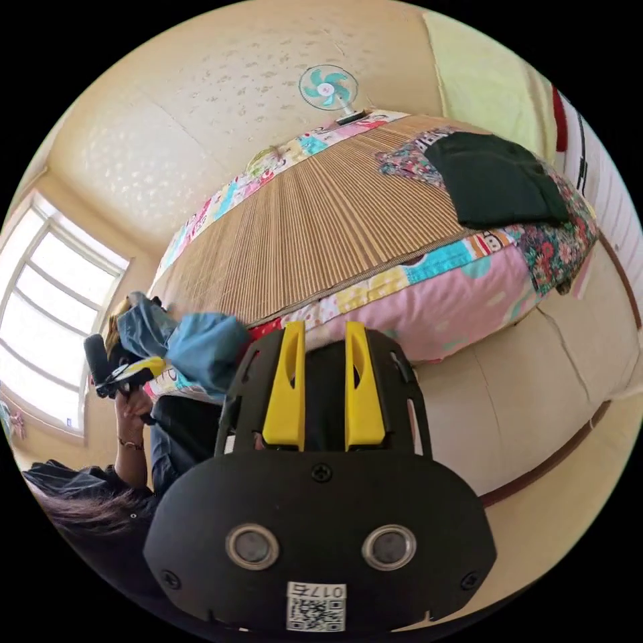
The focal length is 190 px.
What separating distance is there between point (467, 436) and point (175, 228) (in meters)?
2.822

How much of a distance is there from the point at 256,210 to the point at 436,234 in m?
0.665

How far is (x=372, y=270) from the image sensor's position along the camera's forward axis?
289 millimetres

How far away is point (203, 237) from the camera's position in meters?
0.855

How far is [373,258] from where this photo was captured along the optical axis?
11.68 inches

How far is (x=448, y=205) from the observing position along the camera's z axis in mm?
261

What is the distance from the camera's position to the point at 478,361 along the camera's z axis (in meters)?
0.727

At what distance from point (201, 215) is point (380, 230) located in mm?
1579

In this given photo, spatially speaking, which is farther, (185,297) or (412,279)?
(185,297)

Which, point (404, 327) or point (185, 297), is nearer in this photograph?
point (404, 327)

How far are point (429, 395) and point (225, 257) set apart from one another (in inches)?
41.00

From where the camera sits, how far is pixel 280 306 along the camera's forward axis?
0.354m

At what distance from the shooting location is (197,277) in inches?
25.66

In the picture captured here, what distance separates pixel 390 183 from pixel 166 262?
1661 mm

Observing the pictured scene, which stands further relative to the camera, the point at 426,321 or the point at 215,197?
the point at 215,197

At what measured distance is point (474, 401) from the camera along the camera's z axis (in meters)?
0.665

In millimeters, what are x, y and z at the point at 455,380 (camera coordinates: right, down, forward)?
(639, 243, 750)

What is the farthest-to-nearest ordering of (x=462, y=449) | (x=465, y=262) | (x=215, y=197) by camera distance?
(x=215, y=197), (x=462, y=449), (x=465, y=262)

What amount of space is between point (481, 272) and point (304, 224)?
403mm

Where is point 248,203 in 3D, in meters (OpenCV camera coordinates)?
(-0.348, -0.588, 0.735)

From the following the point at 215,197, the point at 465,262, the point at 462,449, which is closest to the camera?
the point at 465,262

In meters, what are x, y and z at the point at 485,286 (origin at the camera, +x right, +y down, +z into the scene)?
(0.255, -0.066, 0.223)

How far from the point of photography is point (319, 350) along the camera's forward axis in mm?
316
